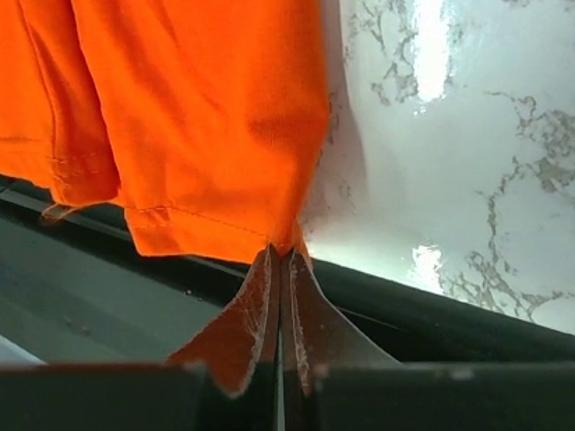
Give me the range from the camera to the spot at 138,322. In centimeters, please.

Roughly 26.3 centimeters

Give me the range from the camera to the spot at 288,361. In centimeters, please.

Roughly 7.9 centimeters

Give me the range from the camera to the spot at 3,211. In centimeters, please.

Roughly 29.3 centimeters

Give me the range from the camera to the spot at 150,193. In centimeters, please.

Roughly 19.0 centimeters

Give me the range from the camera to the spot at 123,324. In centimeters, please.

Roughly 27.3 centimeters

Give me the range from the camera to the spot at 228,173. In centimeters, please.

Roughly 16.6 centimeters

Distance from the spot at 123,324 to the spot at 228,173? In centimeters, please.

Roughly 14.1 centimeters

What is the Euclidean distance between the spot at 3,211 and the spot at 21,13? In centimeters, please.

Roughly 14.1 centimeters

